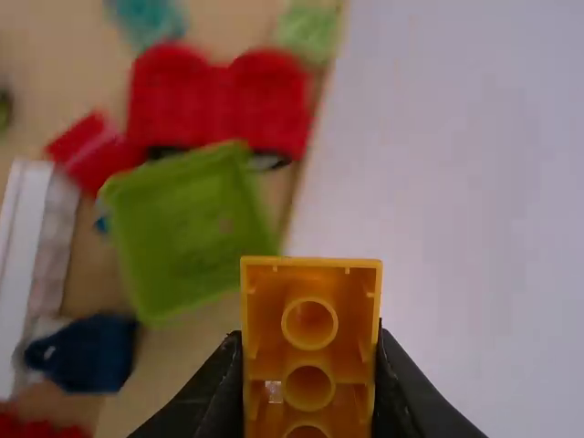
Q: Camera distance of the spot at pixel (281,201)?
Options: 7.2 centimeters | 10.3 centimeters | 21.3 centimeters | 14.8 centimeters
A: 21.3 centimeters
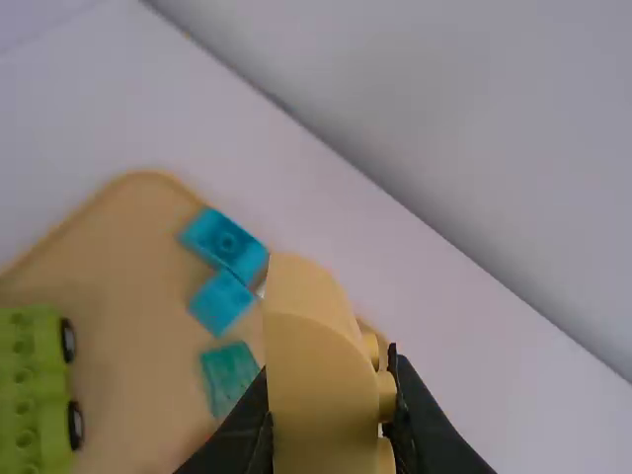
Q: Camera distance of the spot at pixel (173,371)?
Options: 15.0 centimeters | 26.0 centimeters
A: 26.0 centimeters
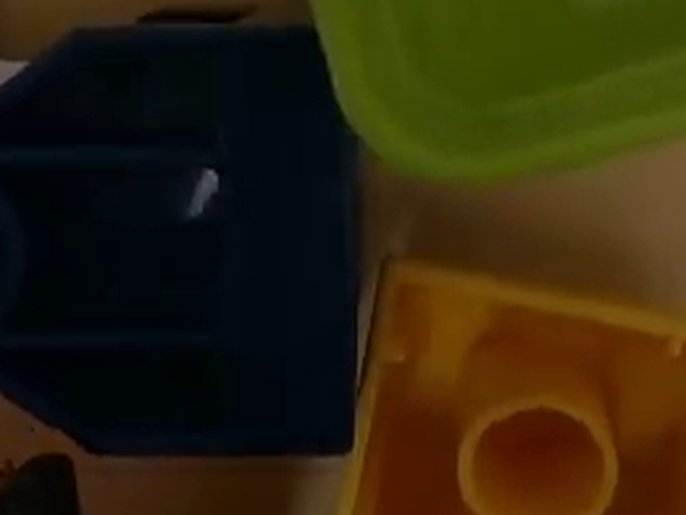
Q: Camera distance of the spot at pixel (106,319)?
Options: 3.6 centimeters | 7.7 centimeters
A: 7.7 centimeters
